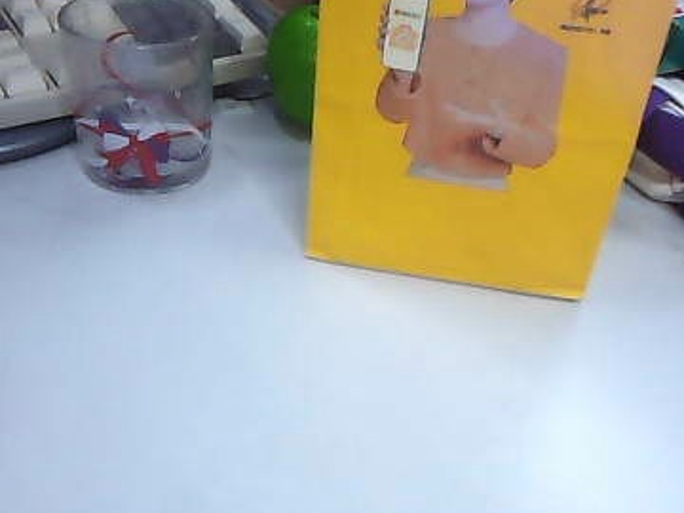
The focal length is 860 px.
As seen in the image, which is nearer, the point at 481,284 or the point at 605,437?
the point at 605,437

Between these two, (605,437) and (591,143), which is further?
(591,143)

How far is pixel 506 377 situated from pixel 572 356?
40 millimetres

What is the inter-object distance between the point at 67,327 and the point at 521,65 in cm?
24.3

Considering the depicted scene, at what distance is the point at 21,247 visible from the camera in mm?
455

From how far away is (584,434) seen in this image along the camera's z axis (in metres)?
0.374

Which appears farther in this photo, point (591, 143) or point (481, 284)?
point (481, 284)

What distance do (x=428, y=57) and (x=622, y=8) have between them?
0.087 meters

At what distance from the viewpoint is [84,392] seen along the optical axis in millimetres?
377

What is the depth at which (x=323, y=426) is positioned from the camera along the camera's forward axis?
36.9 cm

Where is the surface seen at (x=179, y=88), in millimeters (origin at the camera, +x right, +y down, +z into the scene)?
(-88, -92, 477)

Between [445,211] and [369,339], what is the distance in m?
0.079

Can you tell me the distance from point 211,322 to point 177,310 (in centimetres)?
1.9

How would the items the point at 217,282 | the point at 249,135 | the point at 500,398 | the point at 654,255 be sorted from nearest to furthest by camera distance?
the point at 500,398, the point at 217,282, the point at 654,255, the point at 249,135

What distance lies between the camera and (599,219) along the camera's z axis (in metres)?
0.430

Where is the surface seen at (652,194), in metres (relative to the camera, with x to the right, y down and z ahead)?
(0.193, -0.038, 0.530)

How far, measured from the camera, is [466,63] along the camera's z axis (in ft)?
1.302

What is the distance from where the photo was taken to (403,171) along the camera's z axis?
17.00 inches

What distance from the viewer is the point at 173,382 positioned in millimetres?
384

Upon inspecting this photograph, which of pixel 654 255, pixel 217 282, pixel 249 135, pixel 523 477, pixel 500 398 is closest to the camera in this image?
pixel 523 477

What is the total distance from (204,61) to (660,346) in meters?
0.288

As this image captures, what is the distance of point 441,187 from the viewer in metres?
0.434

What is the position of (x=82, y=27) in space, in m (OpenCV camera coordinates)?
(-0.145, -0.128, 0.495)
